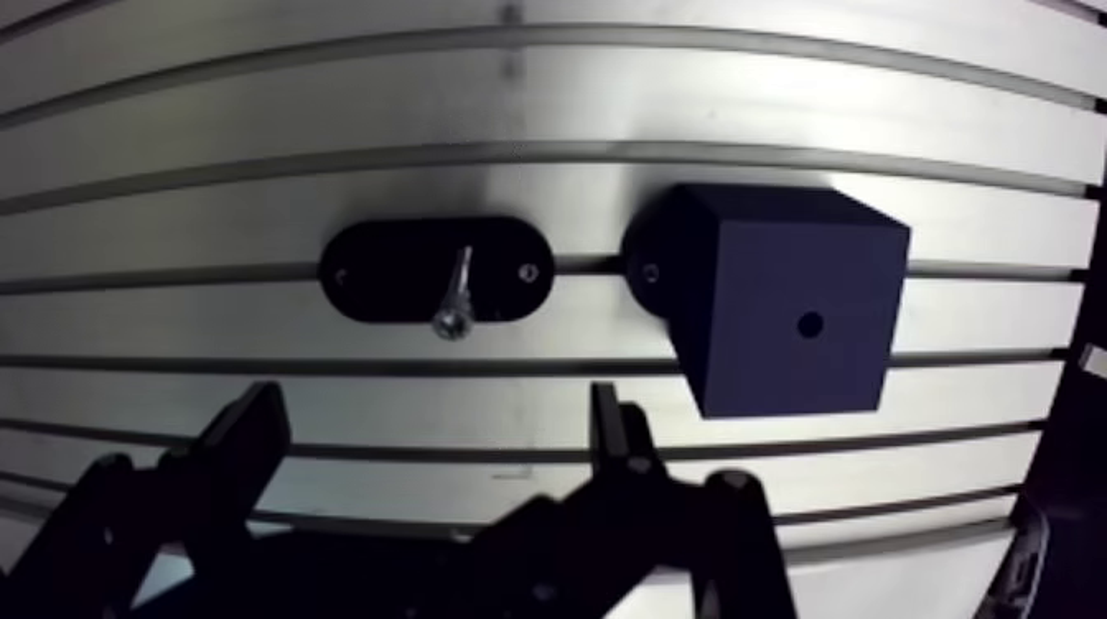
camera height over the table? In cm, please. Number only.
26.7
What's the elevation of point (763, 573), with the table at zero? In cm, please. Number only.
19.5
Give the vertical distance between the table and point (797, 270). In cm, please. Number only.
7.0
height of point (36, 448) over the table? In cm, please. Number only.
0.0
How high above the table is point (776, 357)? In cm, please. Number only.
7.0
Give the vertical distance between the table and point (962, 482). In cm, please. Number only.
0.0
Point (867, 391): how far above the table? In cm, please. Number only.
7.1
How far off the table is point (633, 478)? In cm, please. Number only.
16.7
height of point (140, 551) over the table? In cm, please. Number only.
18.1
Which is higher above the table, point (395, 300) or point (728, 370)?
point (728, 370)
